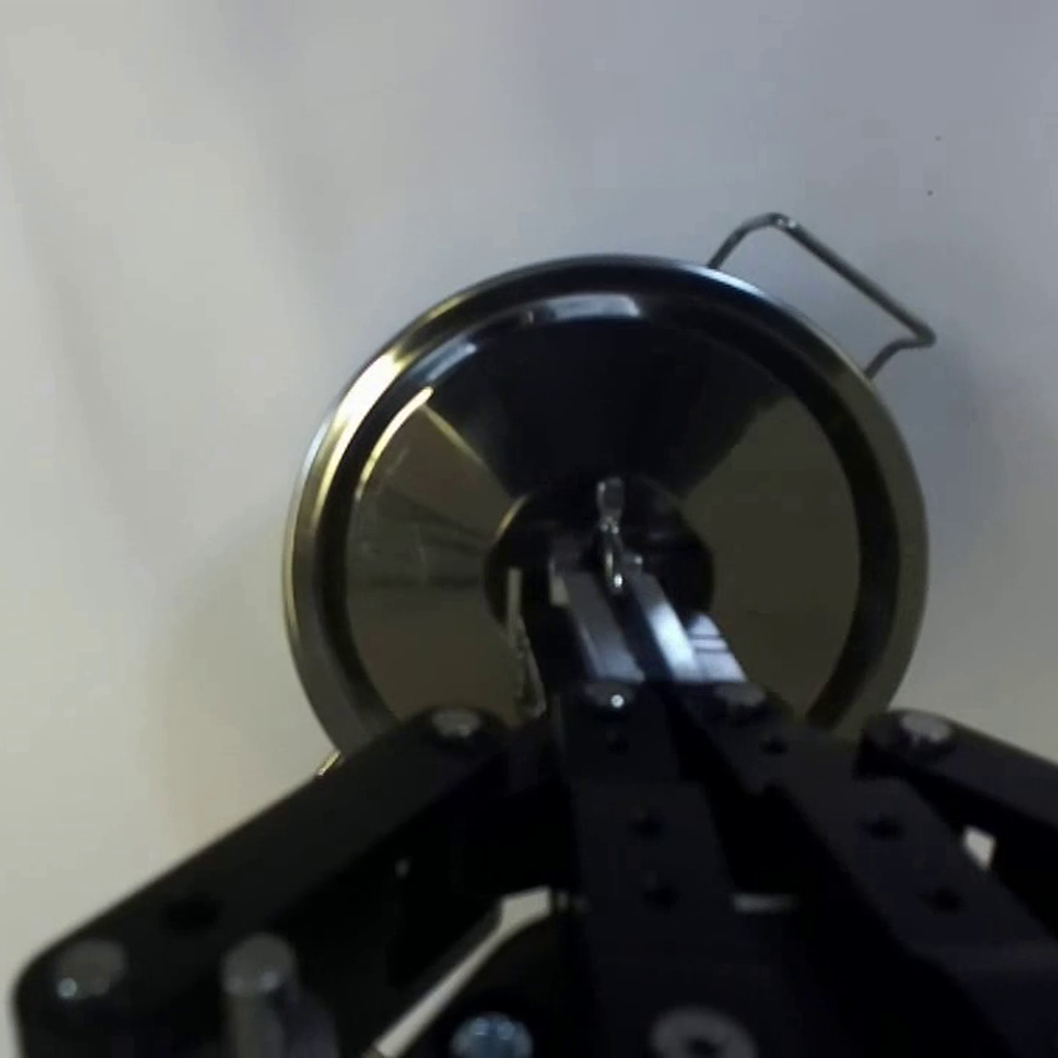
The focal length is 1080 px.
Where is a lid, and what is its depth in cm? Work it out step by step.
Location: (598, 369)
Opposite edges: (293, 512), (915, 480)
Span in pixels = √((915 − 293)² + (512 − 480)²) = 623 px
Real span ≈ 10.1 cm
Depth = focal length × real span / span in pixels = 1080 × 10.1 / 623 = 17.5 cm
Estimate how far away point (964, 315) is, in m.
0.192
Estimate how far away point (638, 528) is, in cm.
17.4
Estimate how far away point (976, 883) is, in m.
0.092
